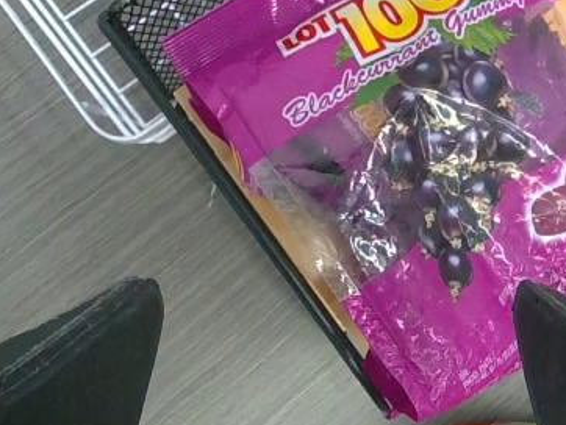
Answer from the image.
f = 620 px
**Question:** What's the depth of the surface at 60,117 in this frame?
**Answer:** About 438 millimeters.

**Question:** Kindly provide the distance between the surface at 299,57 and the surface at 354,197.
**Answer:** About 51 millimeters.

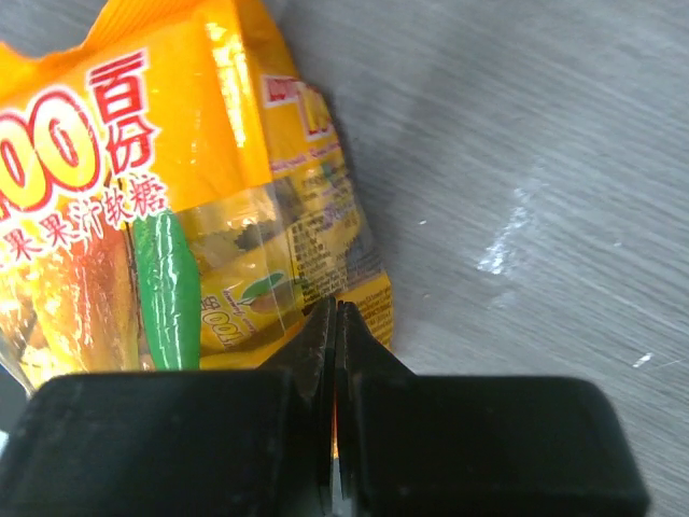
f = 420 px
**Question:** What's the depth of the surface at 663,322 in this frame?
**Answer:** About 171 millimeters.

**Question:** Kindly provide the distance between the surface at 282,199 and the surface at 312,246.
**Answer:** About 18 millimeters.

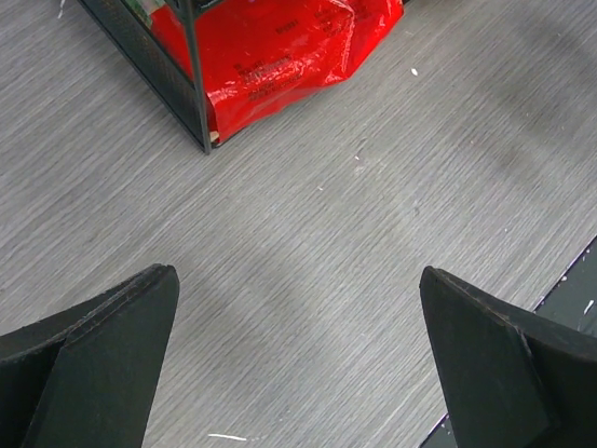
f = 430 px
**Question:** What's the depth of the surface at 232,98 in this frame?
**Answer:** About 212 millimeters.

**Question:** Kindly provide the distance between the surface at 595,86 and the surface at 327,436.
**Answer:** About 343 millimeters.

